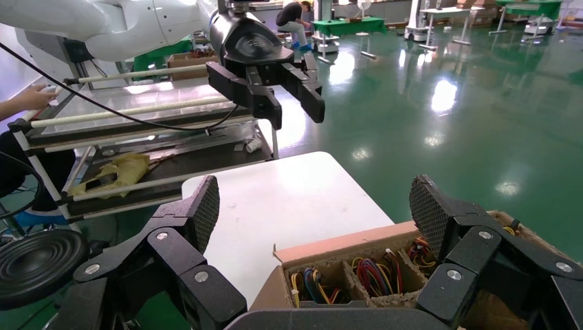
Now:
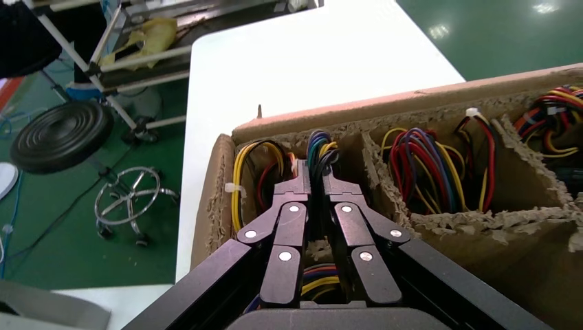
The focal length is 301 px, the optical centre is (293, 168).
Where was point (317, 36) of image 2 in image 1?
[281, 181]
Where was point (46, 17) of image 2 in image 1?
[36, 157]
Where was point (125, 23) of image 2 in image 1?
[95, 155]
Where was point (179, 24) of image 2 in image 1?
[151, 158]
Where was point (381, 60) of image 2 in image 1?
[329, 199]
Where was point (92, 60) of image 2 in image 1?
[64, 190]
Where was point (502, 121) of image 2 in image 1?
[402, 251]
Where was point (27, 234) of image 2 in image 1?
out of view
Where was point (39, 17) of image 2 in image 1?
[29, 157]
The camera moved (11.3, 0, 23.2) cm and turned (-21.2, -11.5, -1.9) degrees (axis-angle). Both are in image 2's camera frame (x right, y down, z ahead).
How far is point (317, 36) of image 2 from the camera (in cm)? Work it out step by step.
Match in image 1: (281, 181)
Lens distortion: small
Corrected for the turn = (281, 181) rotated by (21.2, 11.5, 1.9) degrees = (345, 66)
Disparity in y = 66 − 36 = 30 px
Pixels from centre = 66 − 168 = -102 px
Depth = (focal length × move down − pixels from centre × move ahead) / disparity = (301 × 0 − (-102) × 23.2) / 30 = (0 − (-2366.4)) / 30 = 2366.4 / 30 = 78.9 cm
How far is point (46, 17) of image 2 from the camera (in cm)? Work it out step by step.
Match in image 1: (36, 157)
Lens distortion: small
Corrected for the turn = (36, 157) rotated by (21.2, 11.5, 1.9) degrees = (113, 41)
Disparity in x = 113 − 46 = 67 px
Pixels from centre = 113 − 293 = -180 px
Depth = (focal length × move right − pixels from centre × move ahead) / disparity = (301 × 11.3 − (-180) × 23.2) / 67 = (3401.3 − (-4176)) / 67 = 7577.3 / 67 = 113.1 cm
